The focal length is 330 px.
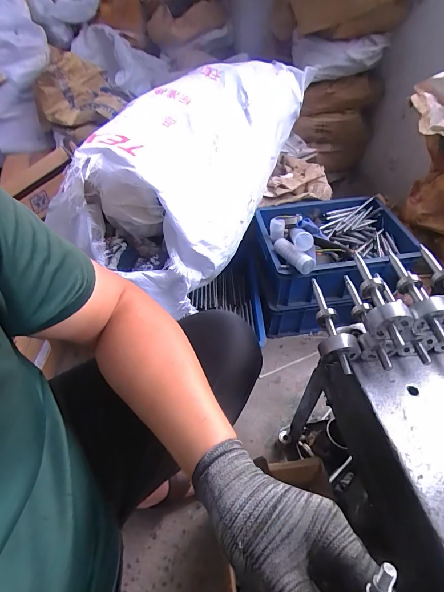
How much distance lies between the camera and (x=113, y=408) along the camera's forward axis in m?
0.58

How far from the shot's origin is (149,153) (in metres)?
0.80

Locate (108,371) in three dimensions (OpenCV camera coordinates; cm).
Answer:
(-13.1, 8.8, 38.0)

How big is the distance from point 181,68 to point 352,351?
1736 millimetres

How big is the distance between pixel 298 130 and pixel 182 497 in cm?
148.1

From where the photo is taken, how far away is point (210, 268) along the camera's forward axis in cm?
77.6

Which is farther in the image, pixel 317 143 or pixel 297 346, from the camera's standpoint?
pixel 317 143

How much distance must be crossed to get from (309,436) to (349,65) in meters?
1.30

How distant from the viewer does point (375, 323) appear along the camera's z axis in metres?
0.40

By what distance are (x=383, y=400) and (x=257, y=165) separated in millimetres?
649

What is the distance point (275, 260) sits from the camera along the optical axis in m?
0.85

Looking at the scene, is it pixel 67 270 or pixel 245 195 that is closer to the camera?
pixel 67 270

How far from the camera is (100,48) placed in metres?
1.58

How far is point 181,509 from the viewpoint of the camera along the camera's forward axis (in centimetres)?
71.9

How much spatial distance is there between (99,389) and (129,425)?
0.09 metres

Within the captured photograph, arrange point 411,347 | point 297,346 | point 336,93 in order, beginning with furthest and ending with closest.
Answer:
point 336,93 → point 297,346 → point 411,347

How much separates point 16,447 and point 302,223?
0.78m

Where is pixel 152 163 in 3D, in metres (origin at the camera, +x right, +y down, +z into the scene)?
(-0.172, -0.328, 0.813)

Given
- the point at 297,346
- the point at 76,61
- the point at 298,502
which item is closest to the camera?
the point at 298,502

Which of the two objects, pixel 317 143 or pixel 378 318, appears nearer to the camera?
pixel 378 318

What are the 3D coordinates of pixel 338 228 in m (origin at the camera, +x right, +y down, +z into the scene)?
(0.359, -0.206, 1.009)

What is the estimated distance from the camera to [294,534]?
0.23m

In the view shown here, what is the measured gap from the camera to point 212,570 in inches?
25.53
